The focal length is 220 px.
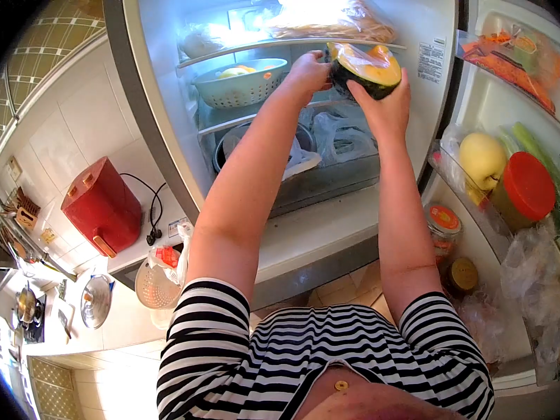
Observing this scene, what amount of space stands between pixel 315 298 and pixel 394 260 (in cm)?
118.6

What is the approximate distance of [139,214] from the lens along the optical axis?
70.4 centimetres

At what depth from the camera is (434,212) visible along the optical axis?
35.8 cm

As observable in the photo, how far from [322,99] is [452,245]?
394 mm

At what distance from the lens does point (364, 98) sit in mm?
276

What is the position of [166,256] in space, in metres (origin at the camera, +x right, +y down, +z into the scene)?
(-0.351, 0.136, 0.586)

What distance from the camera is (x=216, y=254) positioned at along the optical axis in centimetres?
24.5

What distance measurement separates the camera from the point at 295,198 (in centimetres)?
53.1

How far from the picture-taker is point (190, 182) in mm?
277

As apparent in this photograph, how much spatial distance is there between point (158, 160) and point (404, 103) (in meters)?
0.355

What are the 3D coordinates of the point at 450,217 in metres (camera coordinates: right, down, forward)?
(0.351, 0.009, 0.340)

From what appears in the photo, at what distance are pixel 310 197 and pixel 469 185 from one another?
15.18 inches

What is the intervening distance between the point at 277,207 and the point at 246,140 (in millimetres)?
278

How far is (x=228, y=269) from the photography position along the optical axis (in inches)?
9.38

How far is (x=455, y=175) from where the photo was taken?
238 mm

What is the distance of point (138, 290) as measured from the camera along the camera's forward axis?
54.5 centimetres

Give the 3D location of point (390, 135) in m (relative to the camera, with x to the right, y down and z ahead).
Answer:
(0.161, -0.114, 0.276)
